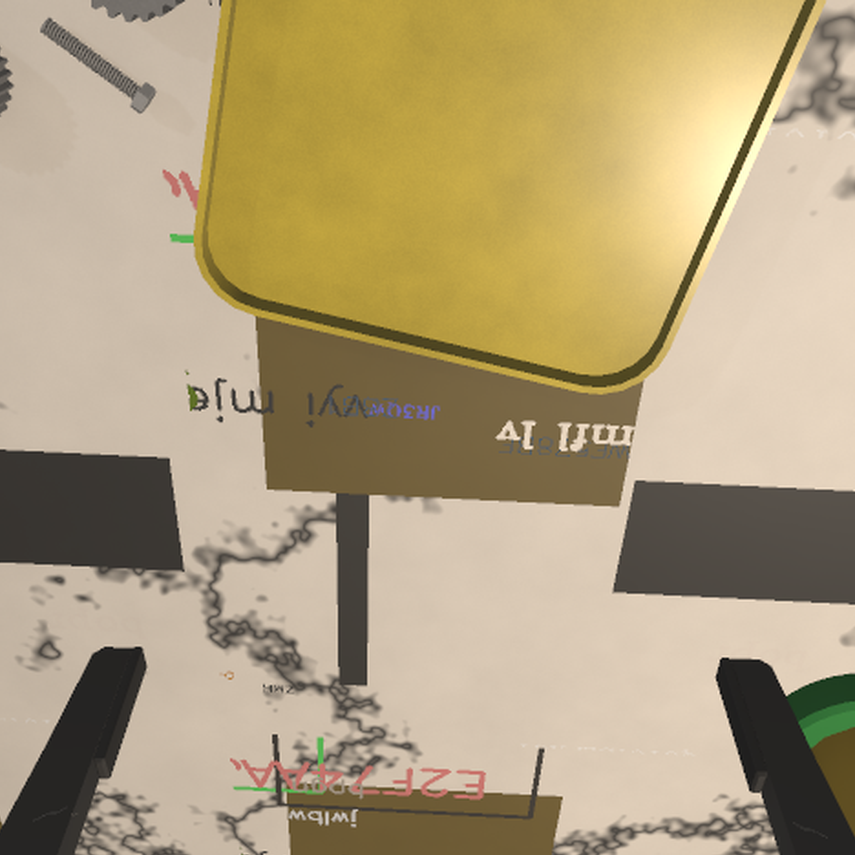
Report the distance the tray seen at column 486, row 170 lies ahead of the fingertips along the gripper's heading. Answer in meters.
0.238 meters
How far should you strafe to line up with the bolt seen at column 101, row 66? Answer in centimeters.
11.3 centimeters to the left
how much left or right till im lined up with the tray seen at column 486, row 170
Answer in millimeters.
18 millimeters to the right
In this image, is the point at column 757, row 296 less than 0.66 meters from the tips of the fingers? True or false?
True
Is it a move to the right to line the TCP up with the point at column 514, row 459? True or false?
True
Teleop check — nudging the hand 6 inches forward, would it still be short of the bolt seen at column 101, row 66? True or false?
True
